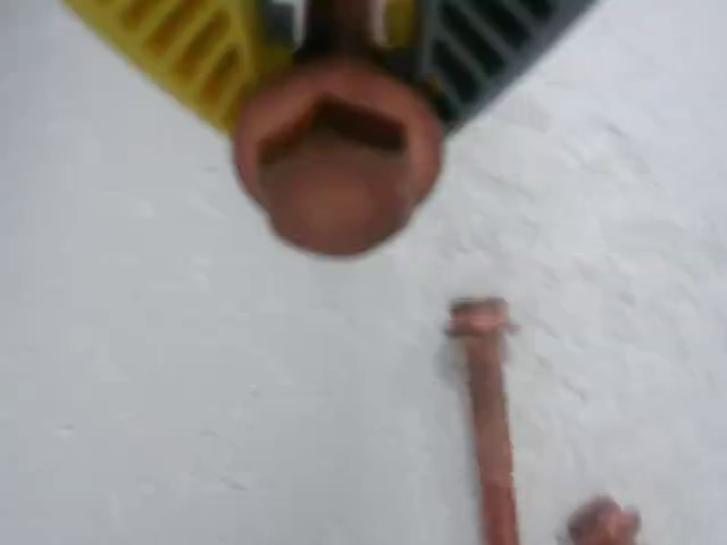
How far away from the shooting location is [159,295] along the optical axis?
297 mm

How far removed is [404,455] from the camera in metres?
0.295

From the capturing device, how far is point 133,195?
29.8 centimetres

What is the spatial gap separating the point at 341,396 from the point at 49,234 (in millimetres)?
191

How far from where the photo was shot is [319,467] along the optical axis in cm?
29.5

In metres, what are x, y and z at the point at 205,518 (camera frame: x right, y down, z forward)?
(-0.083, 0.143, 0.293)

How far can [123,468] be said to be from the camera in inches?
11.56

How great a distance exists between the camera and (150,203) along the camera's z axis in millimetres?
298

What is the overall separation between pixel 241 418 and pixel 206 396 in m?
0.023

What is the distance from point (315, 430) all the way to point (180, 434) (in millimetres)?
77

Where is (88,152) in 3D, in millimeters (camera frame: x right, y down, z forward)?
(-151, -65, 297)

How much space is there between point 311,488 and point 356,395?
0.058 meters

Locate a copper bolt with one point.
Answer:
(337, 170)

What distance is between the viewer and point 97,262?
29.7cm

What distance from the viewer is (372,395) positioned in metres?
0.295
